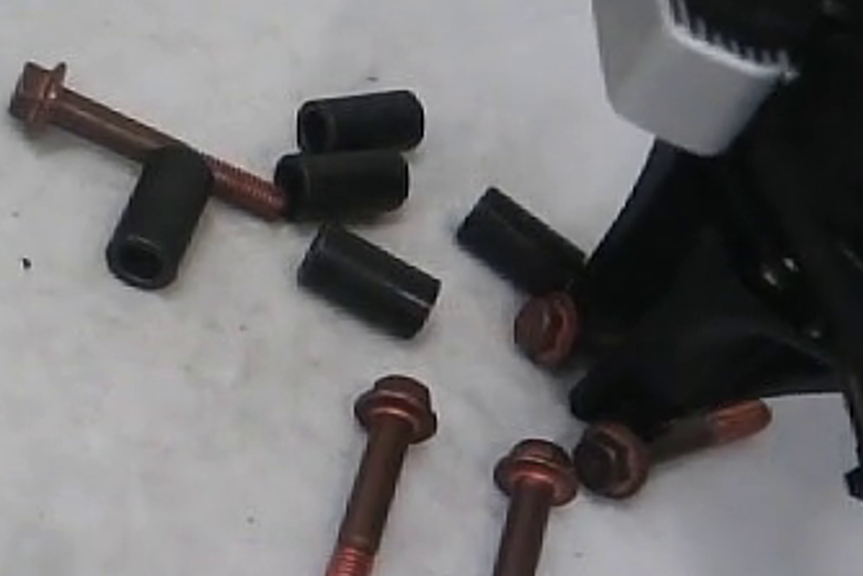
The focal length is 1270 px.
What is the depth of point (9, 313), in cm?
28.4
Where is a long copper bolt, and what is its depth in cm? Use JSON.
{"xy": [399, 417], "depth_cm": 29.9}
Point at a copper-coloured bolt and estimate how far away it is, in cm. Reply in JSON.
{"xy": [549, 324], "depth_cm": 33.5}
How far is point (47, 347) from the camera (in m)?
0.283
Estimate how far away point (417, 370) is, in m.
0.326
